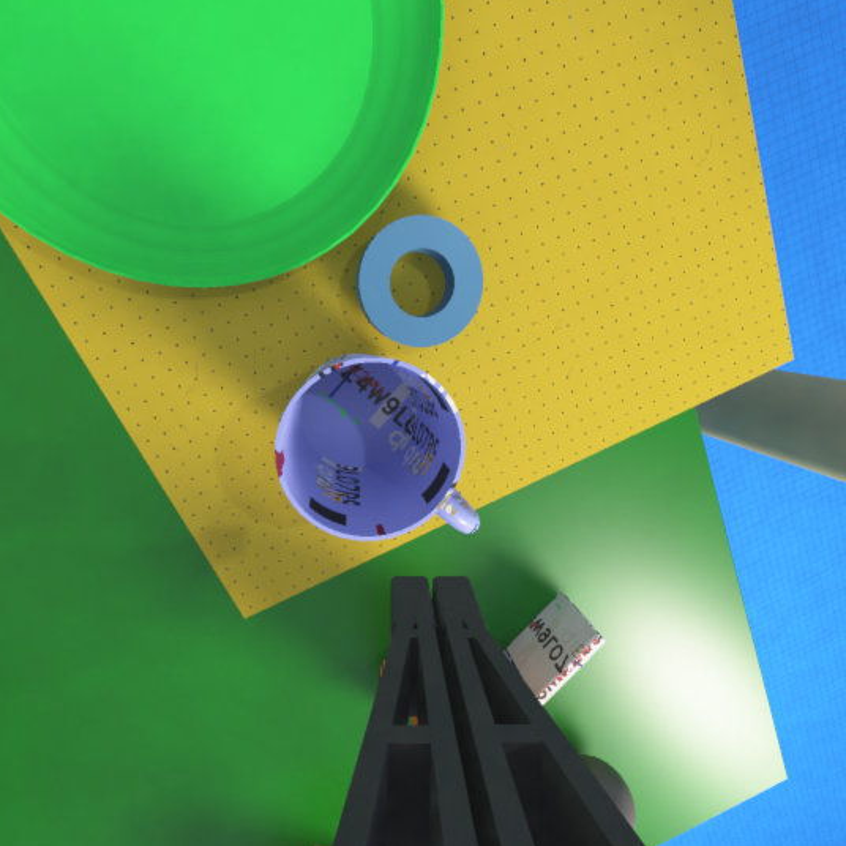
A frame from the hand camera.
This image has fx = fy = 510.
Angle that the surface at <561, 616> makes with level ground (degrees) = 90
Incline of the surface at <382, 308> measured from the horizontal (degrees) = 0
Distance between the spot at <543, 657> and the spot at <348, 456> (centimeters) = 16.7
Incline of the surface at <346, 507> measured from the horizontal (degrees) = 85
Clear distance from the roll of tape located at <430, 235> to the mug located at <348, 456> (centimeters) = 1.0
